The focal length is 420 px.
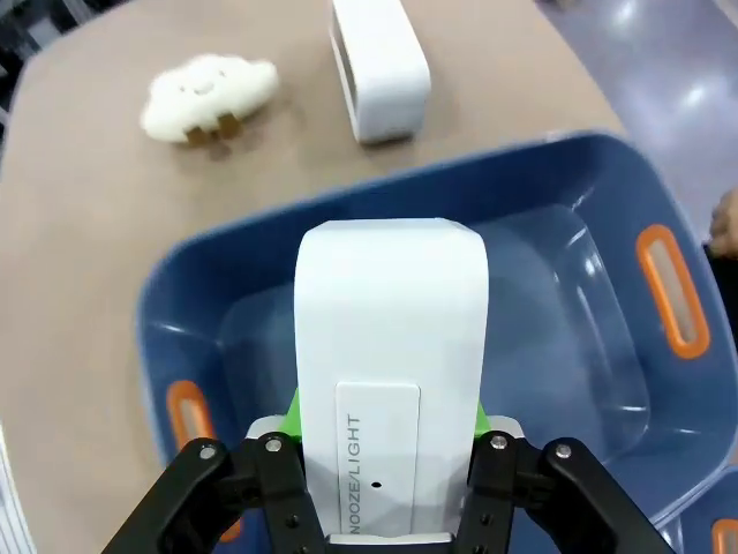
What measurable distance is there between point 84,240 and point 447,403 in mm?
320

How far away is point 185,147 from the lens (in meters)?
0.302

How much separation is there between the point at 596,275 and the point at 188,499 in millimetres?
271

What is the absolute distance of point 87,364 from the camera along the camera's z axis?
257mm

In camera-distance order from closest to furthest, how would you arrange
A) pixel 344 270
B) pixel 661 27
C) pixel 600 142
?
pixel 344 270 → pixel 600 142 → pixel 661 27

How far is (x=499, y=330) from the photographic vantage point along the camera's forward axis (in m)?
0.252

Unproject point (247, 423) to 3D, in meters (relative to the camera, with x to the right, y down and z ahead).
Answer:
(-0.074, 0.083, 0.237)

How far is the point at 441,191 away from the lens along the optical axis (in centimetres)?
20.8

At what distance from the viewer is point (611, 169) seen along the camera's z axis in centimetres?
21.1

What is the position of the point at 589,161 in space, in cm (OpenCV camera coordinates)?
(12.8, -7.2, 21.4)

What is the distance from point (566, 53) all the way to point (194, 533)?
0.438 m

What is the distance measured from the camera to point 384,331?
9.4cm

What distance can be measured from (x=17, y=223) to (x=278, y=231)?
0.307 metres

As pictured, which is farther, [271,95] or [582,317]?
[271,95]

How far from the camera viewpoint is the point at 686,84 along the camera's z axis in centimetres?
138.3

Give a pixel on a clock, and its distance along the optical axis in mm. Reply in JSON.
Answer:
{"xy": [391, 300], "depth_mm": 92}

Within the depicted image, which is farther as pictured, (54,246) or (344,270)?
(54,246)

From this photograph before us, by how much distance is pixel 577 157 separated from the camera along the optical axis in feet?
0.693
